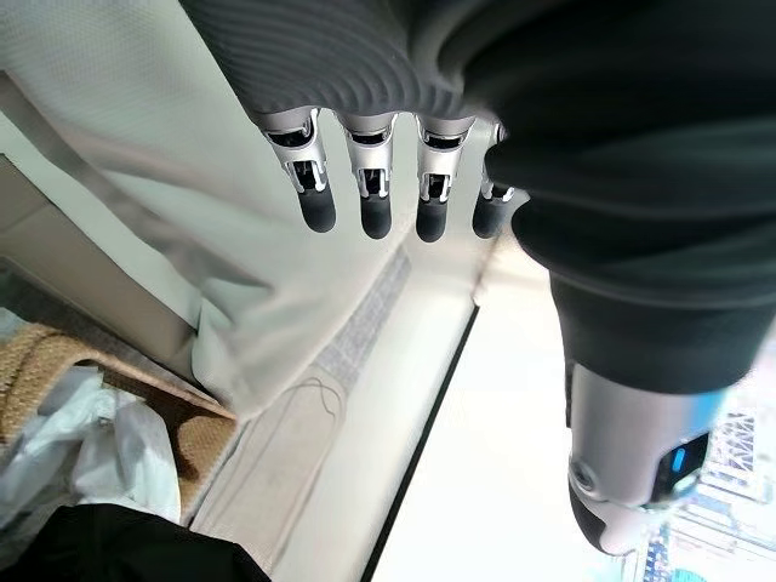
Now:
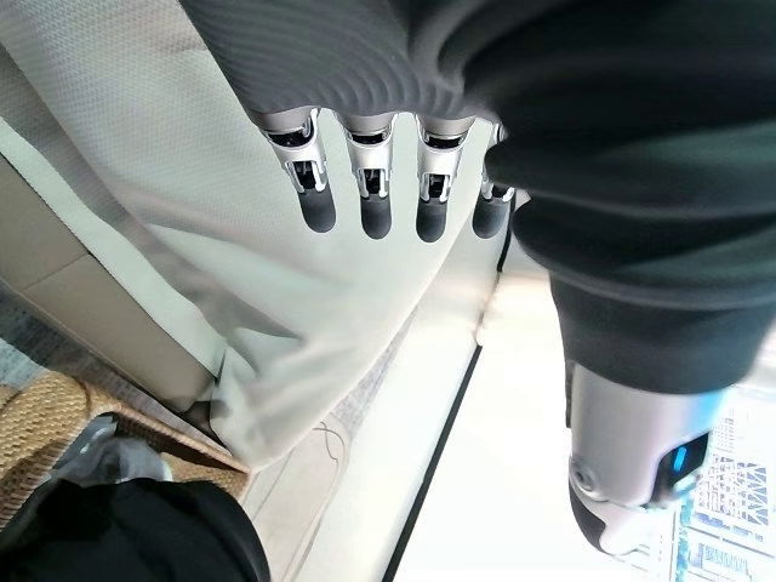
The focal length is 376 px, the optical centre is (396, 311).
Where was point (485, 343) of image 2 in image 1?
[483, 304]
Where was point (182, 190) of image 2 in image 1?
[129, 134]
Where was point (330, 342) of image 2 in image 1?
[300, 291]
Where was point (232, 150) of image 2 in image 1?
[172, 89]
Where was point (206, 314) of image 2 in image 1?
[176, 265]
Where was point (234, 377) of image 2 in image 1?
[211, 328]
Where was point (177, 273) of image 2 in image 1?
[141, 222]
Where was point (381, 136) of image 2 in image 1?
on the gripper
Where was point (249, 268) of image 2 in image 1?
[208, 215]
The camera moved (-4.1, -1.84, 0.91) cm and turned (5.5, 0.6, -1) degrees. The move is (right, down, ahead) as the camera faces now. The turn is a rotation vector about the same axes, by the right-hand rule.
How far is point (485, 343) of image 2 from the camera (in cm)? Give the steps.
In image 1: (483, 304)
Lens distortion: small
Corrected for the turn = (483, 304) rotated by (-5.5, -0.6, 1) degrees = (479, 342)
Parallax in x = 479 − 485 = -6 px, too small to triangulate
Depth by eye ≈ 242.5 cm
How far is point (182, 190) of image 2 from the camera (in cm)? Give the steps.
In image 1: (129, 134)
Lens distortion: small
Corrected for the turn = (129, 134) rotated by (-5.5, -0.6, 1) degrees = (137, 171)
Parallax in x = 137 − 182 = -45 px
Pixels from centre = 137 − 396 = -259 px
Depth = (focal length × move right − pixels from centre × move ahead) ÷ parallax = (376 × (-4.1) − (-259) × 0.91) ÷ (-45) = (-1541.6 − (-235.69)) ÷ (-45) = -1305.91 ÷ (-45) = 29.0 cm
